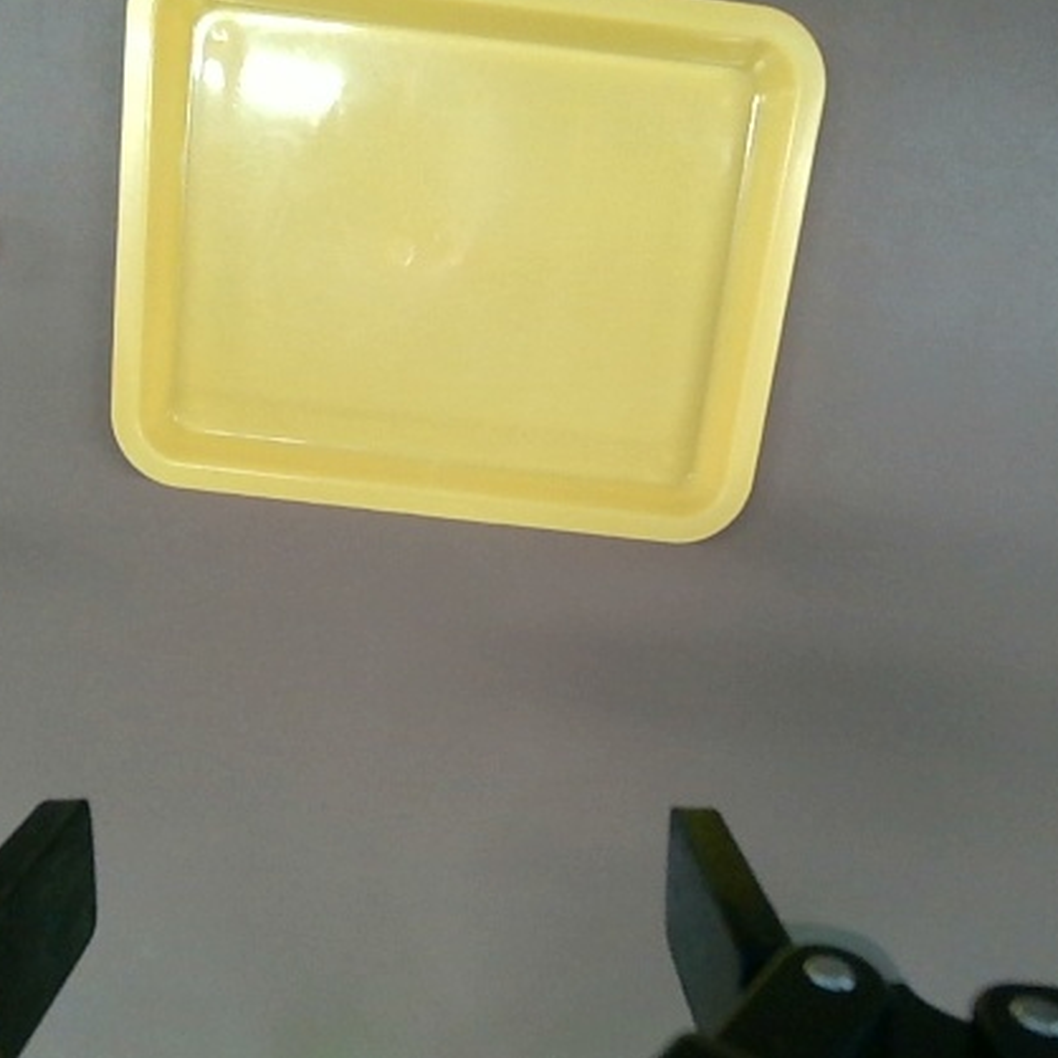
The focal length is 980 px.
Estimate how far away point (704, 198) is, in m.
0.50
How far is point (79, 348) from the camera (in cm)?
52.4
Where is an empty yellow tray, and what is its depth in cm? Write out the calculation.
Pixel: (461, 241)
Edges: (120, 204), (792, 280)
Span in pixels = sqrt((792 - 120)^2 + (280 - 204)^2) = 676 px
Actual span ≈ 33.7 cm
Distance = focal length * actual span / span in pixels = 980 * 33.7 / 676 = 48.9 cm
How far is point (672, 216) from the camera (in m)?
0.50
